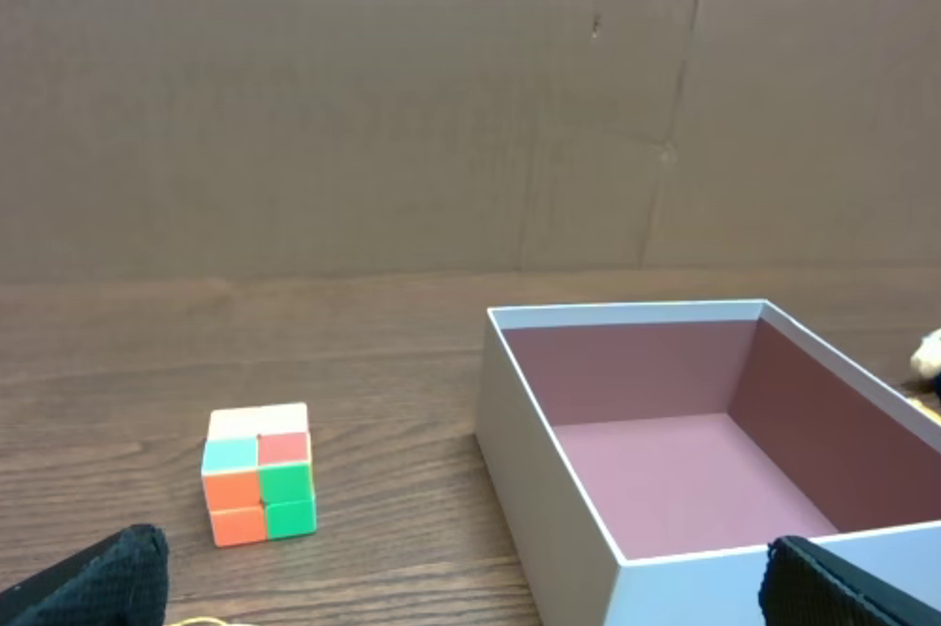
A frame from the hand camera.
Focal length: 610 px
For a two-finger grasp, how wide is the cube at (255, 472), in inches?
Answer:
Around 1.9 in across.
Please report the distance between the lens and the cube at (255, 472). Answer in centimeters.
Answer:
Close to 28.4 cm.
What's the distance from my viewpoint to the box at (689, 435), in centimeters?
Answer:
Roughly 41.5 cm.
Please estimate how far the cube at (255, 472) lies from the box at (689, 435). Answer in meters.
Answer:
Roughly 0.282 m in a straight line.
